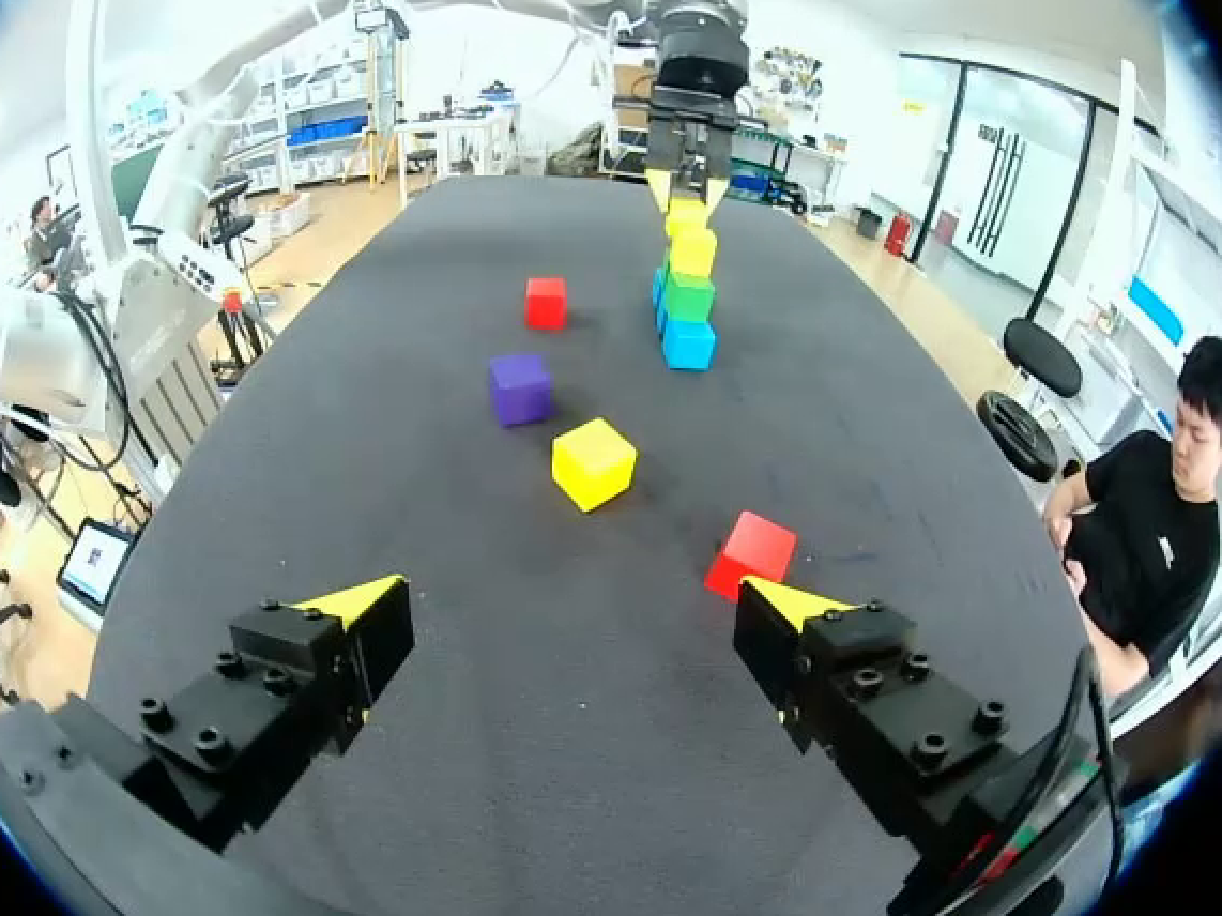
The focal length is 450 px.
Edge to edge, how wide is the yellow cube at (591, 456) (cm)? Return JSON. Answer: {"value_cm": 4.0}
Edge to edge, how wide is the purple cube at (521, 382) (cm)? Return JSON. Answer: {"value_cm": 3.4}
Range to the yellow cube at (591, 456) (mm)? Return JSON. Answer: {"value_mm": 217}
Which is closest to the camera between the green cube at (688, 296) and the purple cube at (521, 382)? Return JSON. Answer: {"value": "purple cube"}
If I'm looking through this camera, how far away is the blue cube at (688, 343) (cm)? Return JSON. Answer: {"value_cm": 31.7}
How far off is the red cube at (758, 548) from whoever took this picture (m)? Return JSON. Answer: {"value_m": 0.185}
